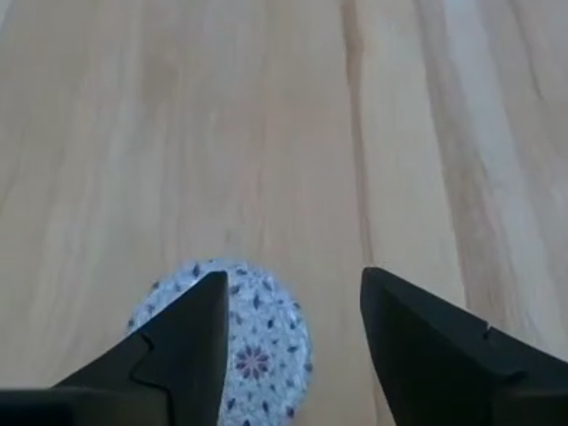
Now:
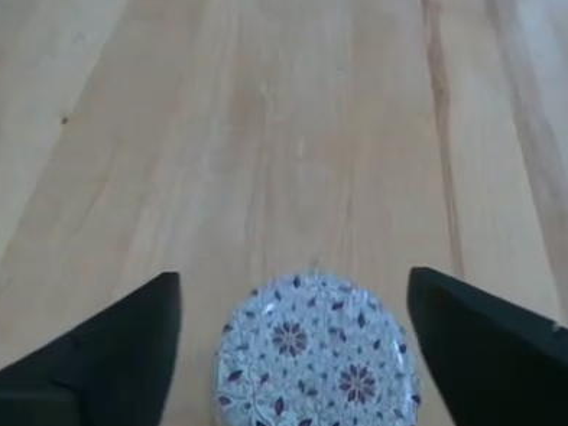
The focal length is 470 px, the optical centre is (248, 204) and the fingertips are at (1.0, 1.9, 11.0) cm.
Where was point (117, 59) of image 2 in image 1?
[15, 43]
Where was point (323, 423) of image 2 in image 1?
[224, 402]
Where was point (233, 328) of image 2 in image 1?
[134, 323]
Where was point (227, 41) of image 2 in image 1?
[132, 12]
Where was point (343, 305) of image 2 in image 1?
[239, 289]
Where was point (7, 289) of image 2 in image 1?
out of view
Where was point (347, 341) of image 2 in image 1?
[243, 324]
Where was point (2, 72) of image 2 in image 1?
out of view
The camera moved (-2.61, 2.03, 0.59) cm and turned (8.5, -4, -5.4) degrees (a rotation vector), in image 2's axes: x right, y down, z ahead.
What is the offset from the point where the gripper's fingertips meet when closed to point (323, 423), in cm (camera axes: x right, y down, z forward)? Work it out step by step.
In image 1: (224, 402)
Lens distortion: small
Corrected for the turn = (224, 402) rotated by (-8.5, 4, 5.4) degrees = (233, 488)
Disparity in x = 233 - 323 = -90 px
Pixels from centre = 233 - 248 = -15 px
Depth = (focal length × move right - pixels from centre × move ahead) / disparity = (470 × (-2.61) - (-15) × 0.59) / (-90) = (-1226.7 - (-8.85)) / (-90) = -1217.85 / (-90) = 13.5 cm
Right of the camera = (x - centre x) × depth / focal length = (323 - 248) × 13.5 / 470 = 2.2 cm
Down from the camera = (y - centre y) × depth / focal length = (423 - 204) × 13.5 / 470 = 6.3 cm
From the fingertips = (right, down, depth) - fingertips = (2.2, 6.3, 13.5) - (1.0, 1.9, 11.0) = (1.2, 4.4, 2.5) cm
Between the fingers? no
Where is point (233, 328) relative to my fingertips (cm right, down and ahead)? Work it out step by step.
In image 1: (134, 323)
Lens distortion: small
Corrected for the turn = (134, 323) rotated by (-8.5, 4, 5.4) degrees = (149, 388)
Disparity in x = 149 - 233 = -84 px
Pixels from centre = 149 - 248 = -99 px
Depth = (focal length × move right - pixels from centre × move ahead) / disparity = (470 × (-2.61) - (-99) × 0.59) / (-84) = (-1226.7 - (-58.41)) / (-84) = -1168.29 / (-84) = 13.9 cm
Right of the camera = (x - centre x) × depth / focal length = (233 - 248) × 13.9 / 470 = -0.4 cm
Down from the camera = (y - centre y) × depth / focal length = (328 - 204) × 13.9 / 470 = 3.7 cm
From the fingertips = (right, down, depth) - fingertips = (-0.4, 3.7, 13.9) - (1.0, 1.9, 11.0) = (-1.4, 1.8, 2.9) cm
Between the fingers? no
